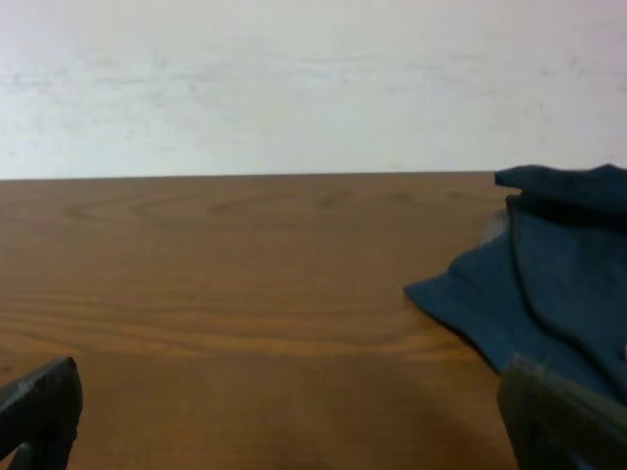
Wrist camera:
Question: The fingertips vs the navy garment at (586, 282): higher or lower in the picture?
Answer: Lower.

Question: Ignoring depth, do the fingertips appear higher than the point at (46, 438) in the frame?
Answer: Yes.

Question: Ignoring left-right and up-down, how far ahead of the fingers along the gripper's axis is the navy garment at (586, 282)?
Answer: 21.4 cm.

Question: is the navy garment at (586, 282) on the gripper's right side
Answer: Yes.

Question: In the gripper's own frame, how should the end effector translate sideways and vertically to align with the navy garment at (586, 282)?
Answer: Right: 23.3 cm; down: 10.0 cm.

